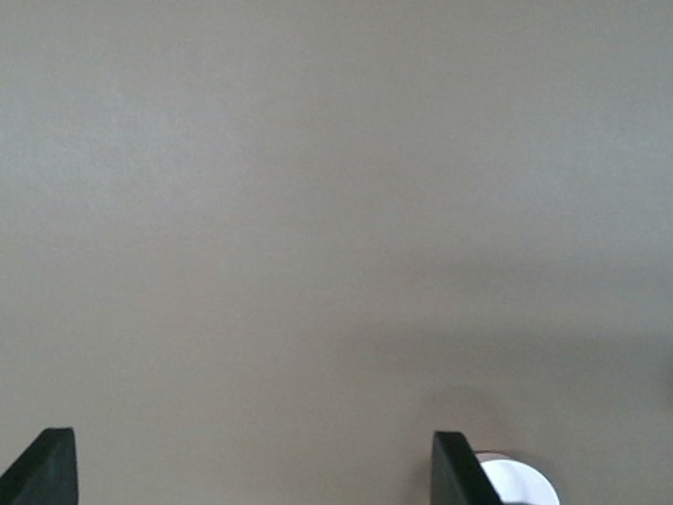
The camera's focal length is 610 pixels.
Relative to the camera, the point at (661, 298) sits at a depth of 0.637 m.
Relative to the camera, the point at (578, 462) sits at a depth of 0.650 m.
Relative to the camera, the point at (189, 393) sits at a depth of 0.621 m.
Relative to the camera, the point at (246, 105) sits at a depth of 0.595 m.
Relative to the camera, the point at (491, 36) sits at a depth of 0.601 m.
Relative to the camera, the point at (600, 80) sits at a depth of 0.611 m.
